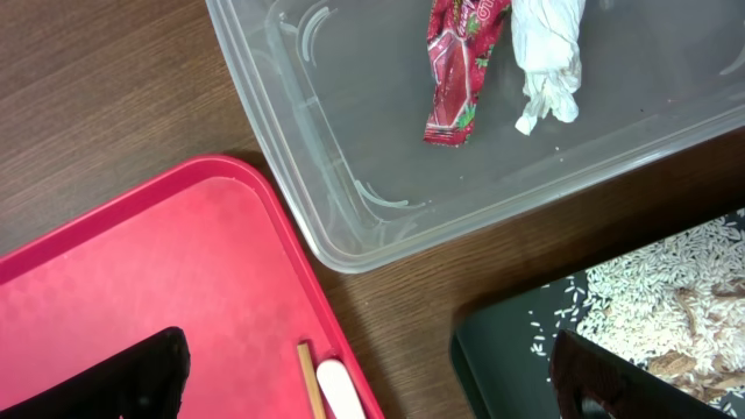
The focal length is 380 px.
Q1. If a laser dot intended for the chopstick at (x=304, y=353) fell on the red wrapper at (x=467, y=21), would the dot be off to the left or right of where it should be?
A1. Right

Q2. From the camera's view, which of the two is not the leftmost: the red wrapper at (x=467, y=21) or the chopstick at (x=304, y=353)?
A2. The red wrapper

